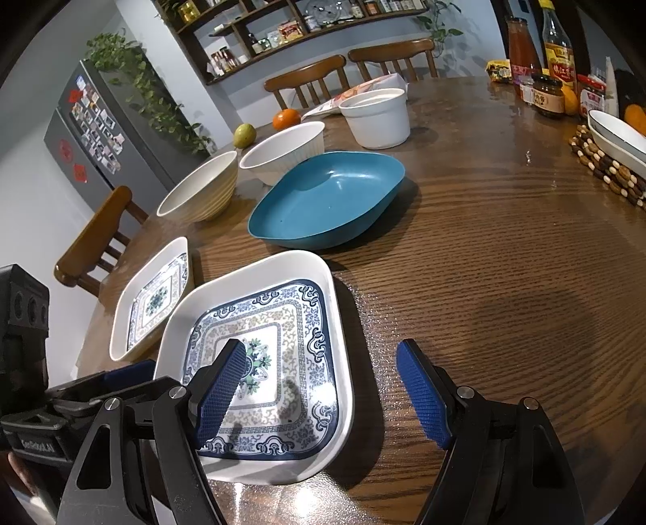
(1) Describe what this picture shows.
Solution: A wooden dining table holds several dishes and bowls, with bottles, jars and fruit toward the back and black gripper jaws with blue pads in the foreground.
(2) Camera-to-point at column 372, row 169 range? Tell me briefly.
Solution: The point at column 372, row 169 sits about 0.221m away.
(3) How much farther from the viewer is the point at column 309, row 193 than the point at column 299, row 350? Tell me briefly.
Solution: Approximately 0.108m.
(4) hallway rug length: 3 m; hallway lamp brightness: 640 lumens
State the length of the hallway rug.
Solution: 3 m
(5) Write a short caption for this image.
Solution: A gripper reaches toward patterned trays and bowls on a wooden table.
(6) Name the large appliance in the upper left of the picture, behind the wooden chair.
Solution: It is a dark gray refrigerator with photos stuck to its door.
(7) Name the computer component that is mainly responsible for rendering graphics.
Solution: The GPU
